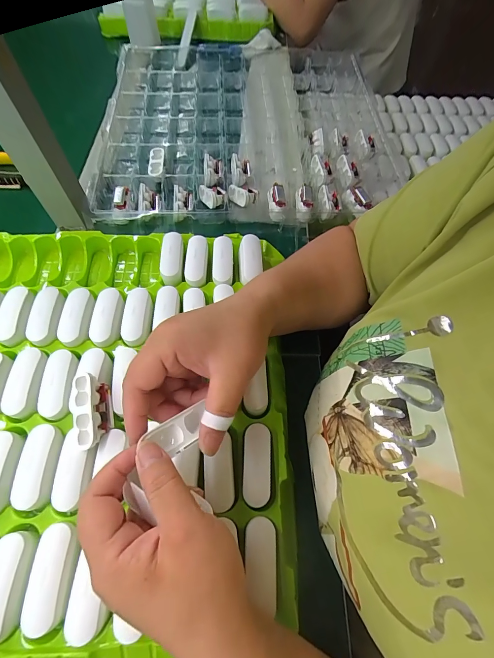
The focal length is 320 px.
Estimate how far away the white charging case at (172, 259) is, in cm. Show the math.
Opposite edges: (172, 232), (170, 285)
Real span ≈ 6.6 cm
Span in the image = sqrt((172 - 170)^2 + (285 - 232)^2) = 53 px
Distance = focal length * real span / span in the image = 320 * 6.6 / 53 = 39.8 cm
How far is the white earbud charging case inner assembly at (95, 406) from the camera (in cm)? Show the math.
Opposite edges: (85, 372), (94, 446)
Real span ≈ 6.5 cm
Span in the image = sqrt((94 - 85)^2 + (446 - 372)^2) = 75 px
Distance = focal length * real span / span in the image = 320 * 6.5 / 75 = 27.7 cm
